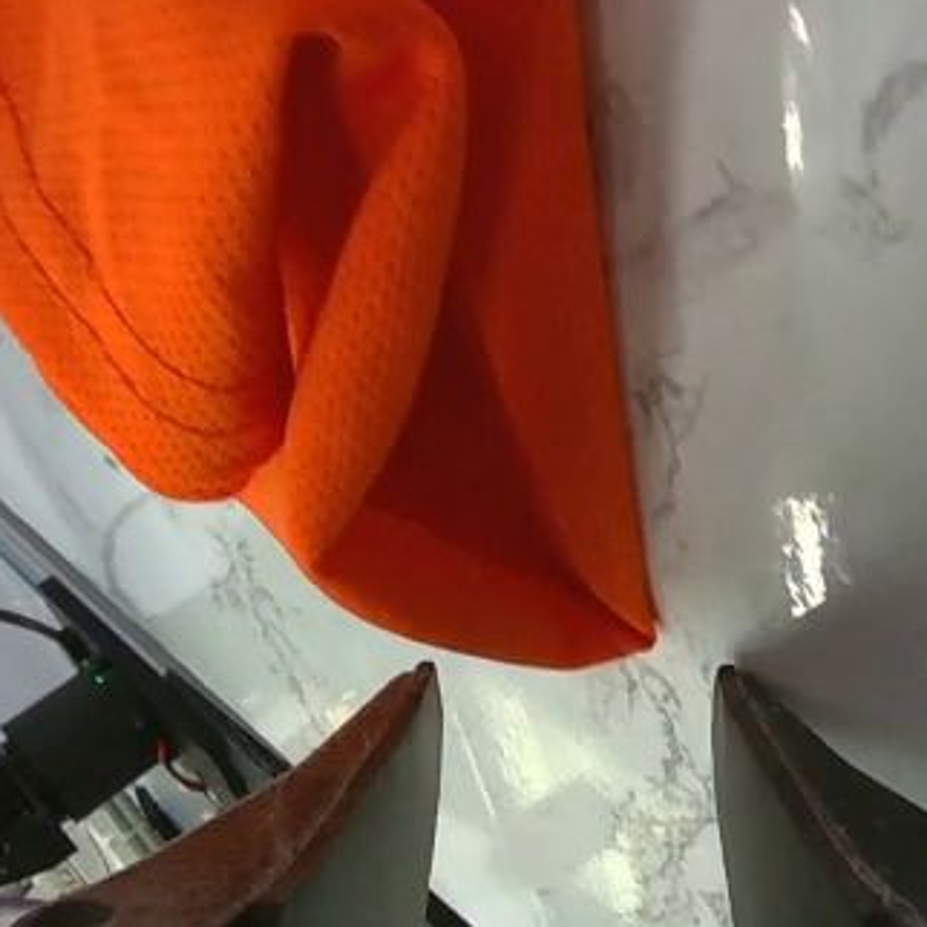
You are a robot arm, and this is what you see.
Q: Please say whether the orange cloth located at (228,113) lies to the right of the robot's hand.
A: no
